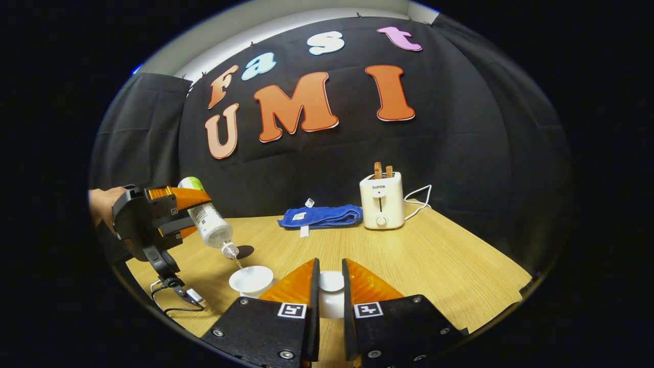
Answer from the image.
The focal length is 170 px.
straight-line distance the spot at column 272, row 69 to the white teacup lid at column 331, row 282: 92.8 cm
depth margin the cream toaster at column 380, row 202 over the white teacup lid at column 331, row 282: 29.5 cm
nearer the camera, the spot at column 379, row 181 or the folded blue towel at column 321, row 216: the spot at column 379, row 181
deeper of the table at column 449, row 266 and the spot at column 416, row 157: the spot at column 416, row 157
